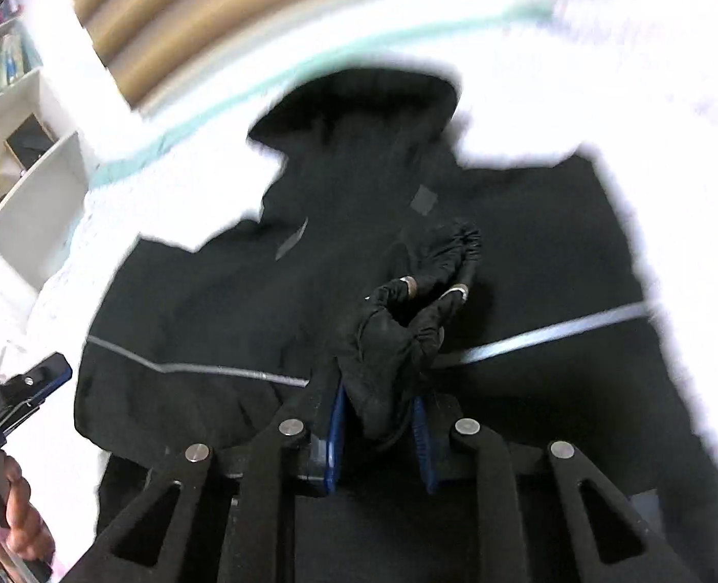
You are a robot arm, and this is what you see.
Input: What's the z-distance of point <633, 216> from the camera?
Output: 0.20 m
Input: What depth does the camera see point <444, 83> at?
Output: 0.29 m
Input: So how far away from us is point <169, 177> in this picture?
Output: 0.70 m
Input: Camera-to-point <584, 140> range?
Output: 0.26 m
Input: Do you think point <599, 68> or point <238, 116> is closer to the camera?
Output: point <599, 68>
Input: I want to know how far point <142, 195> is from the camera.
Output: 0.74 m
